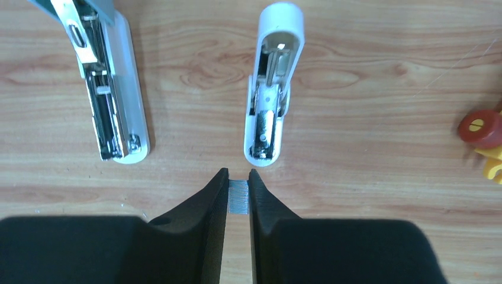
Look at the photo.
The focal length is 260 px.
To be in line with the small white stapler at pixel (96, 26), the fingertips should slide 8.2 cm to the left.
The forward distance from the fingertips along the gripper's pointing direction to the small white stapler at pixel (96, 26) is 6.3 cm.
